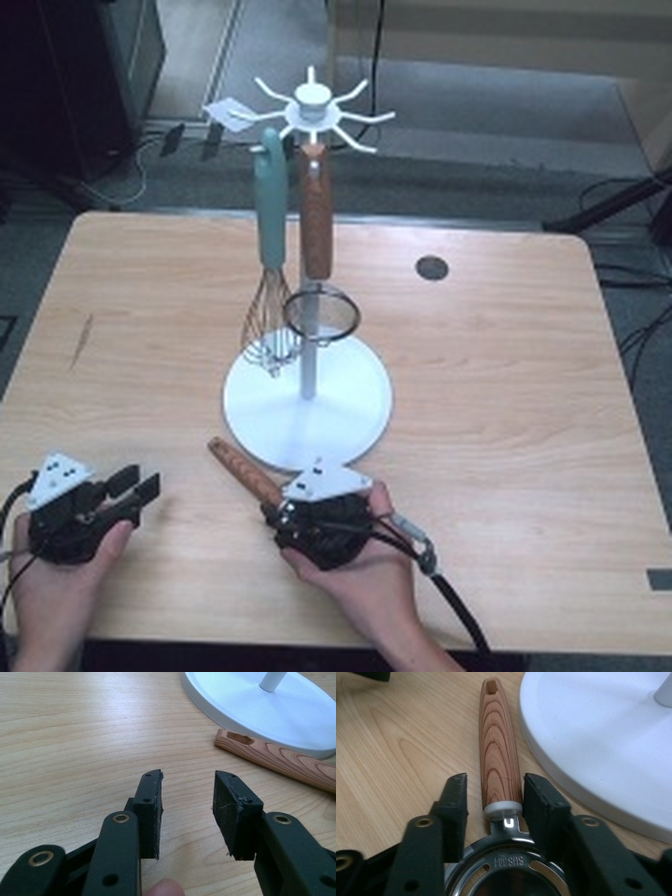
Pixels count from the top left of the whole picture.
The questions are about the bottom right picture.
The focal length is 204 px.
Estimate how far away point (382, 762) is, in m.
0.140
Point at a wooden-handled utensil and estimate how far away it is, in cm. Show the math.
Location: (497, 750)
Edges: (478, 744), (516, 742)
Size in pixels = sqrt((516 - 478)^2 + (744 - 742)^2) = 38 px
Physical size ≈ 2.3 cm
Depth = focal length * physical size / size in pixels = 204 * 2.3 / 38 = 12.3 cm
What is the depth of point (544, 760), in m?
0.126
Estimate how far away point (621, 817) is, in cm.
10.5
